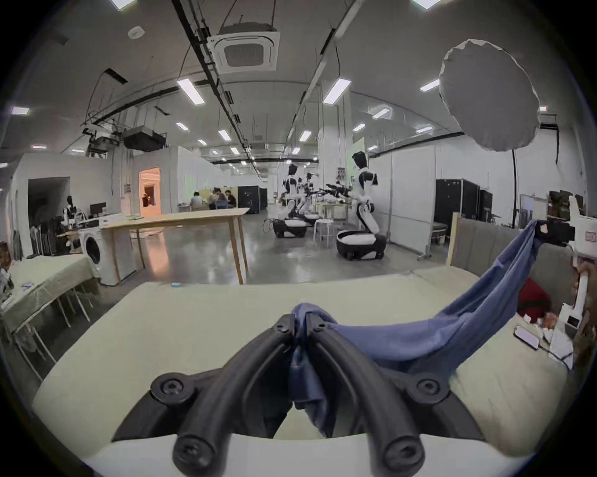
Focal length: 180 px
which is deeper the surface at (205, 242) or the surface at (386, 115) the surface at (386, 115)
Using depth, how far is the surface at (386, 115) from the surface at (243, 114)? Give it in feet. 21.2 feet
What's the distance to the surface at (409, 261) from the camera position? Give it in feet. 7.4 feet
What's the depth to the surface at (430, 264)? Give it in feet. 7.0 feet
distance the surface at (205, 242) and the surface at (409, 261)
Give it in feet. 12.9 feet
Which is the more distant of the surface at (215, 107) and the surface at (243, 114)? the surface at (243, 114)
What is the distance between the camera and the surface at (383, 206)? Give it in feet. 10.8 feet
